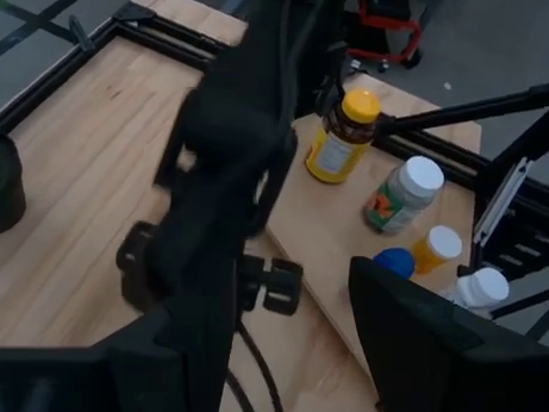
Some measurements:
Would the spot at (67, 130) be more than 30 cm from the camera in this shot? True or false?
true
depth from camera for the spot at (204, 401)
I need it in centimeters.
7.1 cm, roughly.
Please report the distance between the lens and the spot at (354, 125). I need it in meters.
0.491 m or so.
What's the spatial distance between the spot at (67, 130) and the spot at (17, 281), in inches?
Around 9.6 in.
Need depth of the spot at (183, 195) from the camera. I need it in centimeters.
It's about 25.3 cm away.
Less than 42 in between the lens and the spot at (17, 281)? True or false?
true
